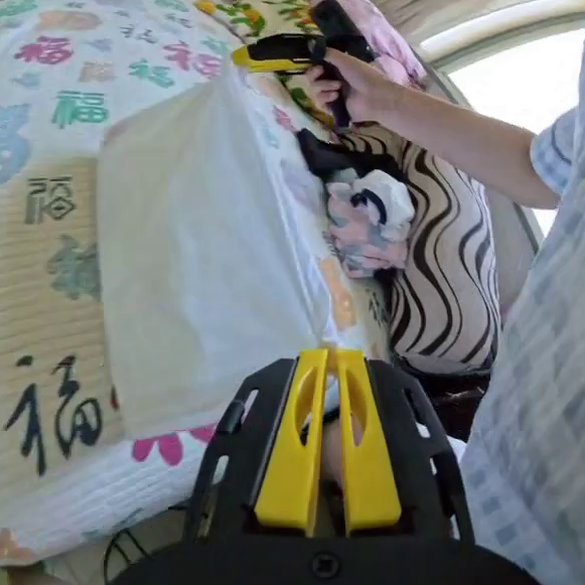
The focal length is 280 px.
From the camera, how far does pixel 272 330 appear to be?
1.590 feet

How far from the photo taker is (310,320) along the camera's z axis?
58.7cm

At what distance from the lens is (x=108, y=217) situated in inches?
14.62

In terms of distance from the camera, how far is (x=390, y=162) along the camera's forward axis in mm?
971

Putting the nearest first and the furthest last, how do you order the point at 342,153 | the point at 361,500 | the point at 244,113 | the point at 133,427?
the point at 361,500
the point at 133,427
the point at 244,113
the point at 342,153

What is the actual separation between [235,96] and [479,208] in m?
0.89

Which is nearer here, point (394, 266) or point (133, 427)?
point (133, 427)

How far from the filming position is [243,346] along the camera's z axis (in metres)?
0.43

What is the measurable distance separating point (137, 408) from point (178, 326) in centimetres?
12.1

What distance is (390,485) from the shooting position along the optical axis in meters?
0.06

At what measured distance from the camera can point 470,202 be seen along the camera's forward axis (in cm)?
84.8

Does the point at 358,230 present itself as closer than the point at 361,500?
No

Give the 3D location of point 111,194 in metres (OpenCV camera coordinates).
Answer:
(-0.280, -0.158, 0.386)

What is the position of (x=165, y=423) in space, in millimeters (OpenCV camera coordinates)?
(-169, 160, 323)

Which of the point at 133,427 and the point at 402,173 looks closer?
the point at 133,427

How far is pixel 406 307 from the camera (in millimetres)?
777

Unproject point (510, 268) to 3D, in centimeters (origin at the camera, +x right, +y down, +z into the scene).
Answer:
(100.4, -15.4, 107.6)

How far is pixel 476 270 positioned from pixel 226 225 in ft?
2.40

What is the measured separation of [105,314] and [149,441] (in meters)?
0.17

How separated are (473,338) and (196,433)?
0.73 m

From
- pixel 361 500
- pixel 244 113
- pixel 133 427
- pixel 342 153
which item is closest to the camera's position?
pixel 361 500

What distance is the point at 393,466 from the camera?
0.202 feet

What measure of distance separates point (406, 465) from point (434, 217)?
903 mm
